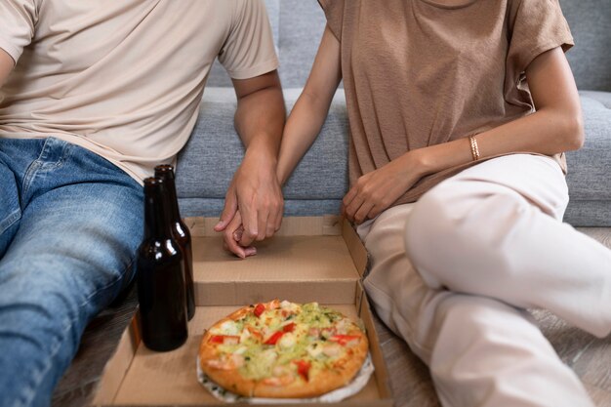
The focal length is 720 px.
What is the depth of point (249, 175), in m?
1.098
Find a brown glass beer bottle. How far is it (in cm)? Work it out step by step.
Position in the image: (161, 275)
Edge pixels: (153, 178), (165, 349)
Span in pixels = sqrt((165 - 153)**2 + (349 - 178)**2) = 171 px
Physical span ~ 21.6 cm
Distance = focal length * physical span / span in pixels = 720 * 21.6 / 171 = 90.9 cm
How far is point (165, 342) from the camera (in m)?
0.937
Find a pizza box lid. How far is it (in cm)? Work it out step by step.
Position in the image: (280, 263)
Edge pixels: (194, 268), (366, 259)
Span in pixels = sqrt((366 - 194)**2 + (268 - 259)**2) = 172 px
Physical span ~ 26.7 cm
Distance = focal length * physical span / span in pixels = 720 * 26.7 / 172 = 111.8 cm
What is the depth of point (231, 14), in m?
1.154
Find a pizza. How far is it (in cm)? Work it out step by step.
Position in the image: (283, 350)
Edge pixels: (199, 352), (367, 346)
Span in pixels = sqrt((367 - 199)**2 + (352 - 346)**2) = 168 px
Physical span ~ 21.1 cm
Distance = focal length * physical span / span in pixels = 720 * 21.1 / 168 = 90.4 cm
